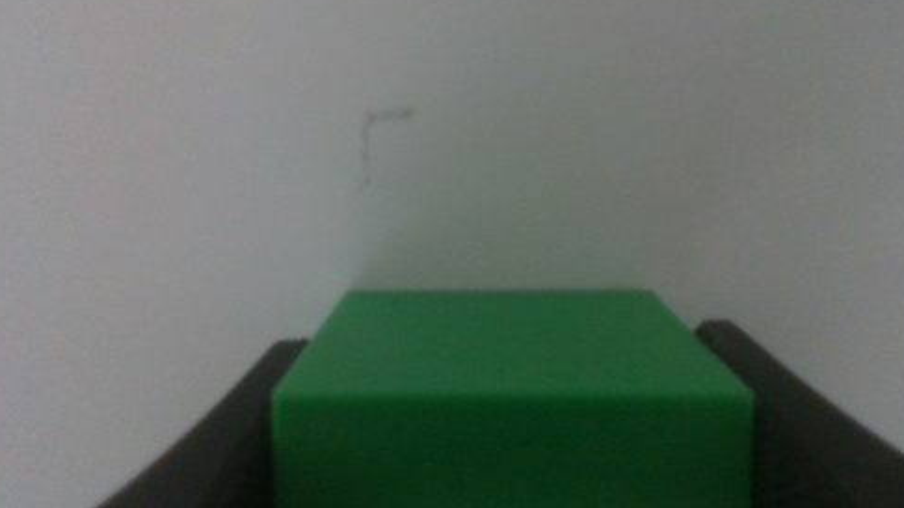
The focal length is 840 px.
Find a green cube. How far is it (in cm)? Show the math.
Position in the image: (478, 406)
Opposite edges: (272, 407), (752, 407)
Size in pixels = 752 - 272 = 480 px
True size ≈ 5.4 cm
Depth = focal length * true size / size in pixels = 840 * 5.4 / 480 = 9.4 cm
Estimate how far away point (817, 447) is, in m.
0.08
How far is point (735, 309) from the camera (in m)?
0.14
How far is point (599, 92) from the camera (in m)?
0.13
